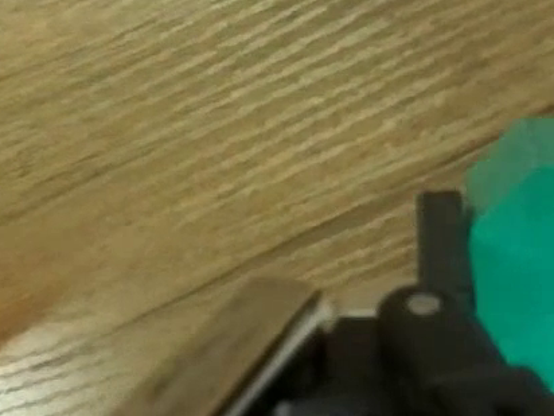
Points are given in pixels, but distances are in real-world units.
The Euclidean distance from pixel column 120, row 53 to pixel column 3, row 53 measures 0.028 m.
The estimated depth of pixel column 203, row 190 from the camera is 0.239 m.
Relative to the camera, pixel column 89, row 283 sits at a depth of 0.253 m.
